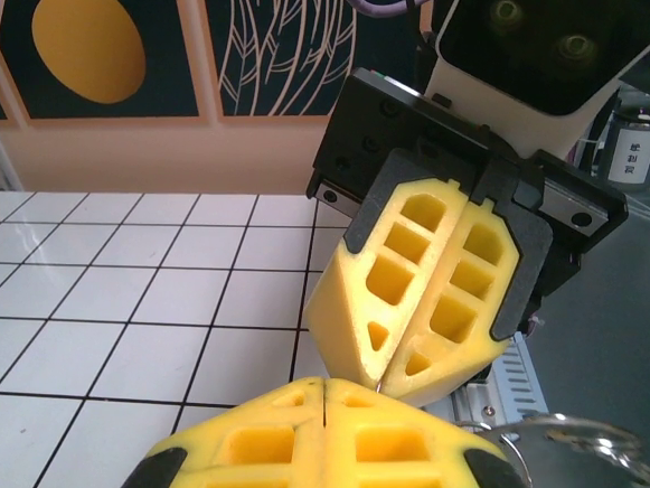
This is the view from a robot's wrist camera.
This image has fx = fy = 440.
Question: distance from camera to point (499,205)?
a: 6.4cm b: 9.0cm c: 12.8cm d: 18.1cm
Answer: c

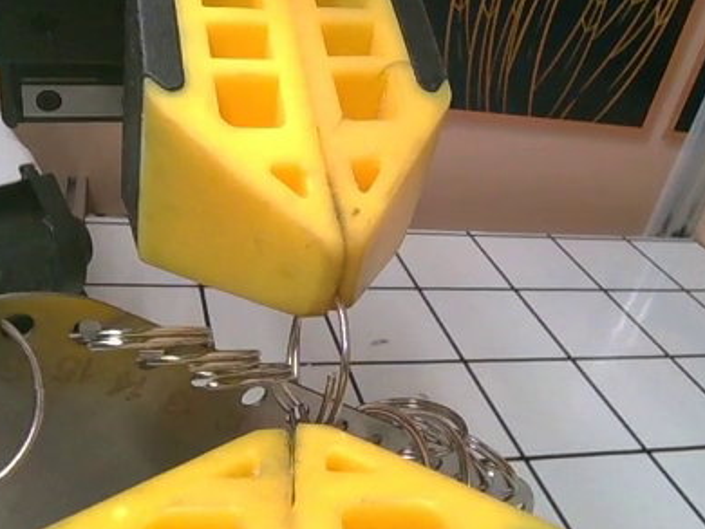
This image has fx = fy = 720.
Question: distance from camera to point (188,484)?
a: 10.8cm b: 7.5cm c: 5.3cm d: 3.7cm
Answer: b

